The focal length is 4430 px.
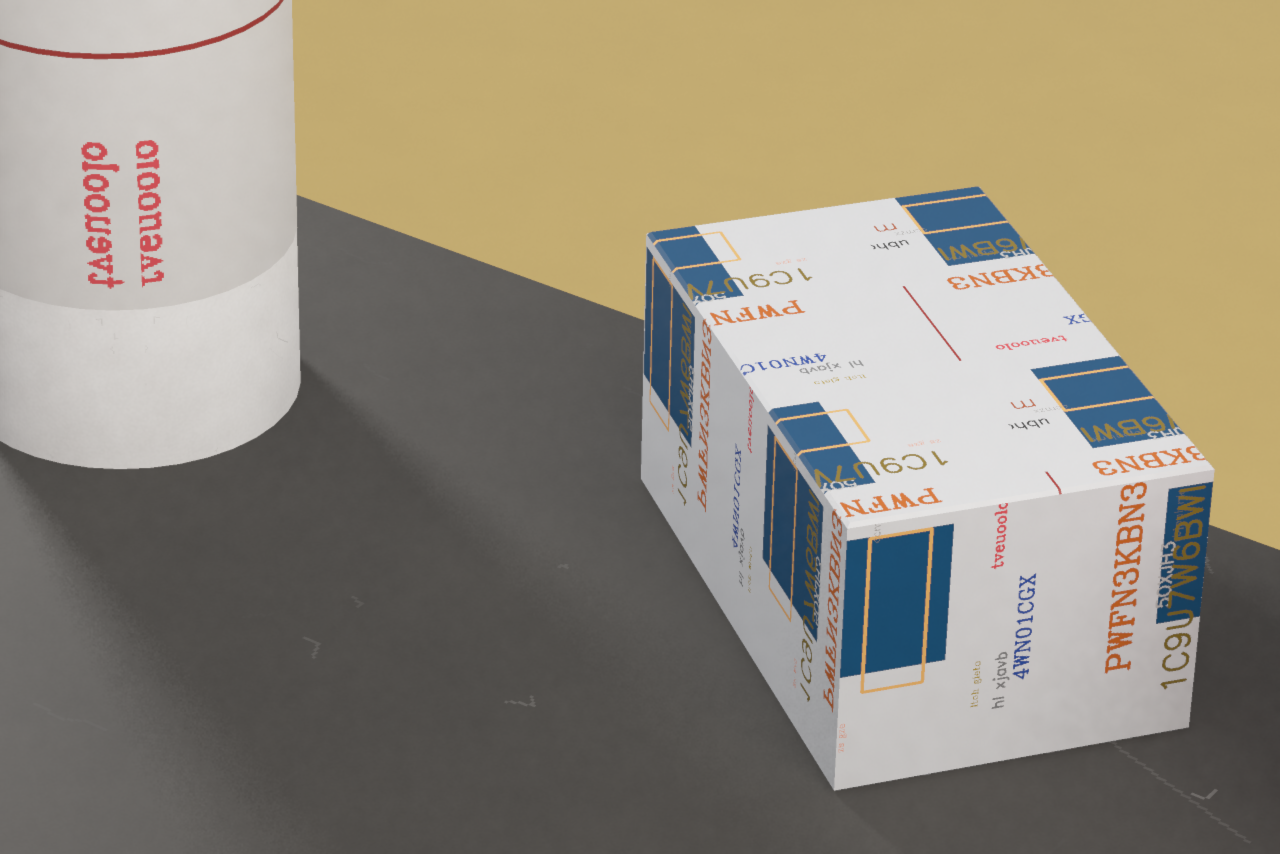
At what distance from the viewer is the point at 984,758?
2.889 ft

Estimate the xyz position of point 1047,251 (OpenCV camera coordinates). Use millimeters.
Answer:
(271, -117, 2941)

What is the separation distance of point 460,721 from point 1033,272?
15.4 cm

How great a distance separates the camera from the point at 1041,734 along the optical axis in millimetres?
882

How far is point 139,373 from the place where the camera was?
961 millimetres

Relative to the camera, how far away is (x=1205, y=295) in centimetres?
289.3

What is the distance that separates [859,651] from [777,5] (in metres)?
2.428

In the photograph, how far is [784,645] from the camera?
890 mm

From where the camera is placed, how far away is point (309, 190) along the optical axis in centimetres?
299.6

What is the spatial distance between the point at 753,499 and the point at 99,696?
13.8 cm

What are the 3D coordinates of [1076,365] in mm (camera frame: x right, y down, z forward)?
(88, -12, 894)

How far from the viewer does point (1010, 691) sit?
0.874 m

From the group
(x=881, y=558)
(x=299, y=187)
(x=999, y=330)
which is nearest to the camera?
(x=881, y=558)

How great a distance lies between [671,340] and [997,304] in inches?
2.76

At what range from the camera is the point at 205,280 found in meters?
0.955

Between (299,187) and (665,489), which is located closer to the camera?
(665,489)

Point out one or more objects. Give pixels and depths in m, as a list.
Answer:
- box (921, 485): 0.853 m

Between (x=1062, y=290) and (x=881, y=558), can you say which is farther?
(x=1062, y=290)
